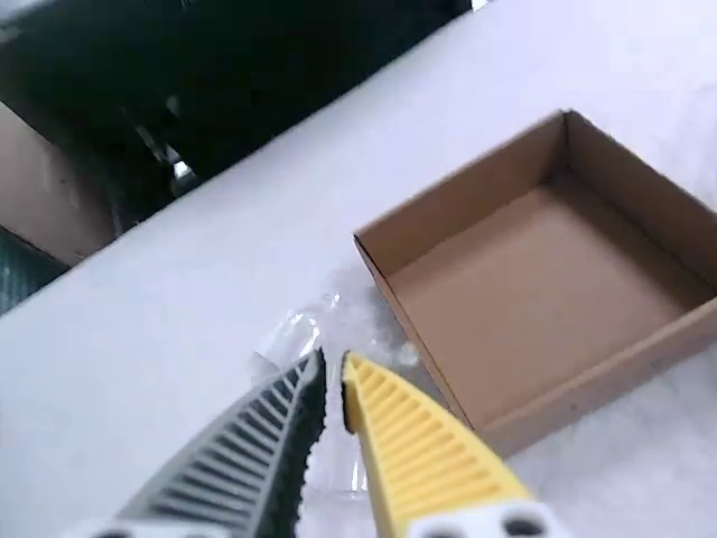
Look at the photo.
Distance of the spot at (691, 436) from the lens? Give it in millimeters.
Around 248 mm
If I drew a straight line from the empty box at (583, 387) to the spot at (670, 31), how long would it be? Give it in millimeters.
Around 332 mm
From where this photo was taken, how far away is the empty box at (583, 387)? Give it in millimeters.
Around 232 mm
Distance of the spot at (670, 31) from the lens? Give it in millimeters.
Around 403 mm
